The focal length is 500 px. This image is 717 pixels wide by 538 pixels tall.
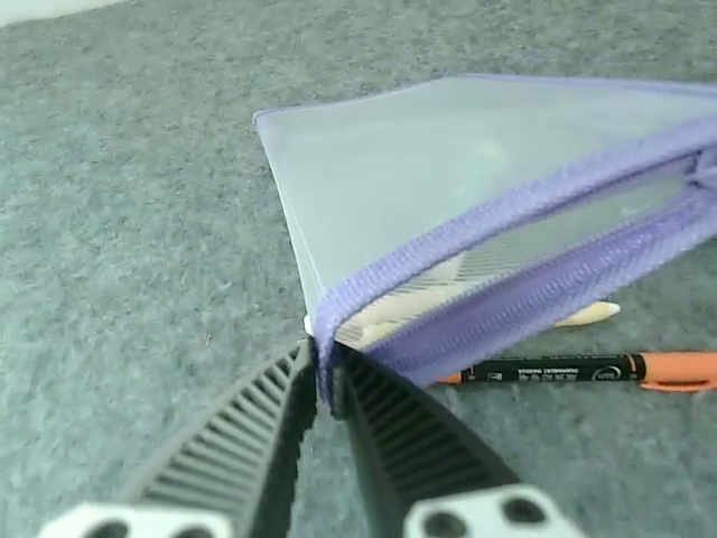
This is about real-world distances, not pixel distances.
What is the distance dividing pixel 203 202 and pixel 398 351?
17.7 centimetres

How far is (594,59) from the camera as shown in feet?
1.063

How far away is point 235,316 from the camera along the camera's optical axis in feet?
0.797

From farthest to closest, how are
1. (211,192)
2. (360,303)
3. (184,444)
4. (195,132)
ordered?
(195,132), (211,192), (360,303), (184,444)

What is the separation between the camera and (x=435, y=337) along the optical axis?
146 mm

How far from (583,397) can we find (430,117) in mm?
166

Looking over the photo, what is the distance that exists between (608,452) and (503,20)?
28.6cm

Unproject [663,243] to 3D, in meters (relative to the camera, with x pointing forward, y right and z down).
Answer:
(0.146, 0.088, -0.007)

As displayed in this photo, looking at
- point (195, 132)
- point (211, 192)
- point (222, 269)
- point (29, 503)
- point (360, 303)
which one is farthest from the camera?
point (195, 132)

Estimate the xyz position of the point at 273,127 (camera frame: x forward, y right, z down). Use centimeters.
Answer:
(30.8, -5.0, -8.6)

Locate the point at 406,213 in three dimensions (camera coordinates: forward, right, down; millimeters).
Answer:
(234, 23, -25)

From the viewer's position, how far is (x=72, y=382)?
0.754 feet

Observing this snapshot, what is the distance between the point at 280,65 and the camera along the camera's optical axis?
1.114 feet

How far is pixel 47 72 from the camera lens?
1.144ft

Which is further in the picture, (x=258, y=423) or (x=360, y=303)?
(x=360, y=303)

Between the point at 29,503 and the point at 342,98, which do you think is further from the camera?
the point at 342,98

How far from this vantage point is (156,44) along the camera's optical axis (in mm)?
358

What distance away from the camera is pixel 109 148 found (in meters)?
0.307

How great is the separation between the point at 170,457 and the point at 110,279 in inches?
7.72

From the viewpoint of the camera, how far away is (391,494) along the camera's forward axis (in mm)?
80

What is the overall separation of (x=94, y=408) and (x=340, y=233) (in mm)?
133

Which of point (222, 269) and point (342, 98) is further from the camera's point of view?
point (342, 98)

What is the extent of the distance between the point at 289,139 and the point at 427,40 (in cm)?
12.7
